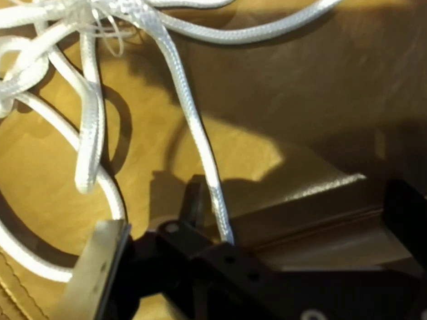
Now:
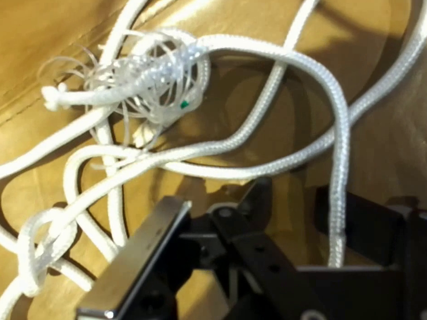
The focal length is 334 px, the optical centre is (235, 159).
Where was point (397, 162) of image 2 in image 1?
[387, 14]
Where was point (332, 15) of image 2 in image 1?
out of view
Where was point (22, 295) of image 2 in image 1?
out of view
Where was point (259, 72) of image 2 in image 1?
out of view
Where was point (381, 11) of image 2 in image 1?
out of view
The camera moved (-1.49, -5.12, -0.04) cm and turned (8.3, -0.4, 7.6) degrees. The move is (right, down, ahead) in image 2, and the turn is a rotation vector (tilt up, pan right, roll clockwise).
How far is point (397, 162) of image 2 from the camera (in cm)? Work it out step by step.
Same point in image 1: (387, 14)
Lens distortion: small
Corrected for the turn = (387, 14) rotated by (-8.3, 0.4, -7.6) degrees = (365, 50)
Disparity in y = 50 − 162 = -112 px
Pixels from centre = 50 − 159 = -109 px
Depth = (focal length × move down − pixels from centre × move ahead) / disparity = (334 × (-5.12) − (-109) × (-0.04)) / (-112) = (-1710.08 − 4.36) / (-112) = -1714.44 / (-112) = 15.3 cm
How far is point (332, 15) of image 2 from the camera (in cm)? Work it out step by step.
Same point in image 1: out of view, so can't triangulate
Estimated depth ≈ 15.1 cm
